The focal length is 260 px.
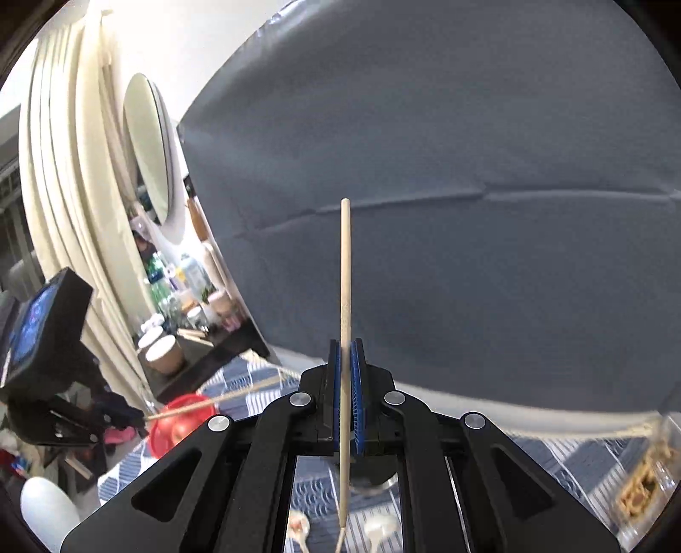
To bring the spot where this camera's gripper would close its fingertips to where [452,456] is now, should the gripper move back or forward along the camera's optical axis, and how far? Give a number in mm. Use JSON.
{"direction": "back", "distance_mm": 66}

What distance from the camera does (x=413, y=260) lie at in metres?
0.285

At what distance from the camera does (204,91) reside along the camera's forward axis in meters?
0.343

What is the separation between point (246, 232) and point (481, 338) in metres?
0.428

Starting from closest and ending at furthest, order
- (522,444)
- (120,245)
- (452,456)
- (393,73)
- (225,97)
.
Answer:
(452,456) < (393,73) < (522,444) < (225,97) < (120,245)

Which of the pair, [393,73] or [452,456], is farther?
[393,73]

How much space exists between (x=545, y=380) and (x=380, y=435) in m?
0.313

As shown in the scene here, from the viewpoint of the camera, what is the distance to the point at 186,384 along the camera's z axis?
0.534 m

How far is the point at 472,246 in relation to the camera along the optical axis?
0.232 meters

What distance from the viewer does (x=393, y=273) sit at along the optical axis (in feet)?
1.017

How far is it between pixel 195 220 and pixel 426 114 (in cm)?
57.3

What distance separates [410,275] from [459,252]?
69 millimetres

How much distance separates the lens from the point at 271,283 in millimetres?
505

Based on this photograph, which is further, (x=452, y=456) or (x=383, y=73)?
(x=383, y=73)

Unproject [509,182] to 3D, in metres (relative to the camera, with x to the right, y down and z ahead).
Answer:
(0.147, -0.086, 0.179)

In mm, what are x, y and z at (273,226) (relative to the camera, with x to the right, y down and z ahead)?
(-107, -90, 407)

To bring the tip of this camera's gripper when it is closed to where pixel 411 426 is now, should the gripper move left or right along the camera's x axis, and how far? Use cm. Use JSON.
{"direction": "right", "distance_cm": 2.0}

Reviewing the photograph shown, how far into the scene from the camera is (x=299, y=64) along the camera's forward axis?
0.231 meters

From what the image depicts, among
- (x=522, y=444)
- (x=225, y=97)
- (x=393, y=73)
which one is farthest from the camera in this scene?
(x=225, y=97)

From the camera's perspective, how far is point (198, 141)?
428 millimetres

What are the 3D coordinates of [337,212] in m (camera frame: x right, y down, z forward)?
(-0.002, -0.086, 0.314)

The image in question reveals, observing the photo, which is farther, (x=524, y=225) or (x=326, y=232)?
(x=326, y=232)

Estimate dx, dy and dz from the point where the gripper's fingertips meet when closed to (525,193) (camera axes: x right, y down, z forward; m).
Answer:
(0.158, -0.113, 0.046)

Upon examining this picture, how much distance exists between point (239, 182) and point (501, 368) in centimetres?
49.1

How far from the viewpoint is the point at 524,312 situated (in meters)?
0.225

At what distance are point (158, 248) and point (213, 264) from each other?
2.077ft

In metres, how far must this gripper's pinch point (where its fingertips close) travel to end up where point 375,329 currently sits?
0.263
